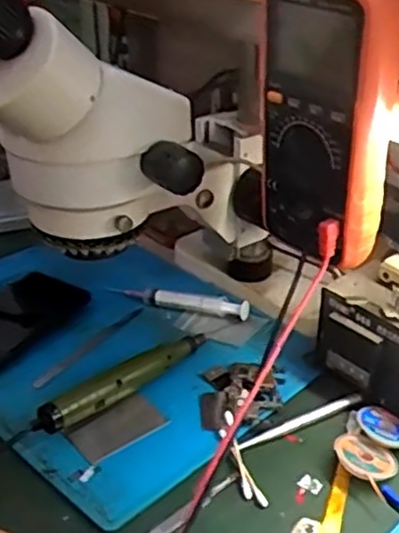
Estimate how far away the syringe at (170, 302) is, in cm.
64.3
